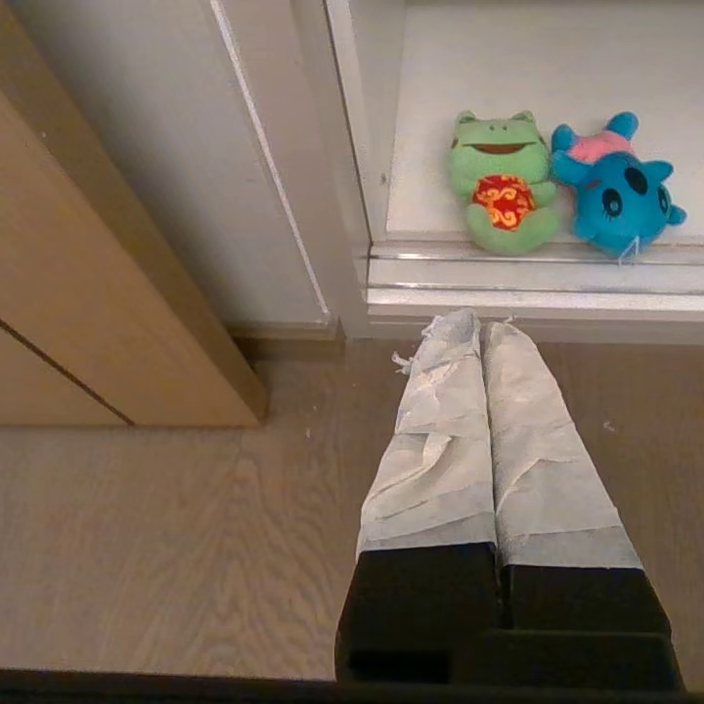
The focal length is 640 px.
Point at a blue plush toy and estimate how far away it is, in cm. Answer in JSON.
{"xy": [629, 211], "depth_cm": 67.3}
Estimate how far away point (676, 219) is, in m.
0.709
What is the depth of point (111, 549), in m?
0.685
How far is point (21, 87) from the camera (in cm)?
31.6
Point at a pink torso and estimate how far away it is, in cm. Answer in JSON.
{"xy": [606, 143], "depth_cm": 72.4}
